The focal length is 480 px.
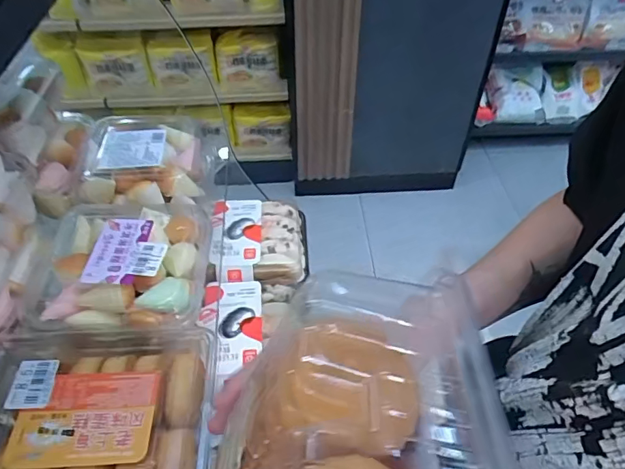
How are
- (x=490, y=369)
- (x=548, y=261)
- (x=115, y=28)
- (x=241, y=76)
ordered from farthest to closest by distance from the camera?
(x=241, y=76), (x=115, y=28), (x=548, y=261), (x=490, y=369)

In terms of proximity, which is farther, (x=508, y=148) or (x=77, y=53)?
(x=508, y=148)

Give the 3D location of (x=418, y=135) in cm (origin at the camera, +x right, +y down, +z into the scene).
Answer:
(36.7, -34.1, 166.7)

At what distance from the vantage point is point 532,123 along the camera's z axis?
1.881 metres

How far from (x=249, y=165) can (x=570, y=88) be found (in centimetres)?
127.6

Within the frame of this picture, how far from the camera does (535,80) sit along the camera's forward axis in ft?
6.093

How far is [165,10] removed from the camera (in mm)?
1352

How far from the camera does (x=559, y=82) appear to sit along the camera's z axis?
188.0cm

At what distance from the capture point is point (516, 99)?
74.24 inches

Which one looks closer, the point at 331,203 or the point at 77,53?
the point at 77,53

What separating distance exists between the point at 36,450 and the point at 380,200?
62.20 inches

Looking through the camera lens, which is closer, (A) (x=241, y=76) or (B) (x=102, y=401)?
(B) (x=102, y=401)

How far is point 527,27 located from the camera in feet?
5.546

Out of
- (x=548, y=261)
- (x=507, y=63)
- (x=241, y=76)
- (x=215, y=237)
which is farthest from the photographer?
(x=507, y=63)

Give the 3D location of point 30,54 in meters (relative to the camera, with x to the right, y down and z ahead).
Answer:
(-0.797, -0.510, 1.361)

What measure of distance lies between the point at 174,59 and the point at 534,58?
1.296 meters

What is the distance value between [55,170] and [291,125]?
123.6cm

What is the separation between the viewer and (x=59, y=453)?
338 mm

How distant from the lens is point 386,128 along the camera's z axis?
1.626m

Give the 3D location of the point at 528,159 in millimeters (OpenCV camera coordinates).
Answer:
(836, -289, 1865)

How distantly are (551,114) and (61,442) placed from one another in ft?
6.502

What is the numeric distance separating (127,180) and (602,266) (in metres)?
0.450

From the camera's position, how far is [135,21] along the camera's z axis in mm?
1368
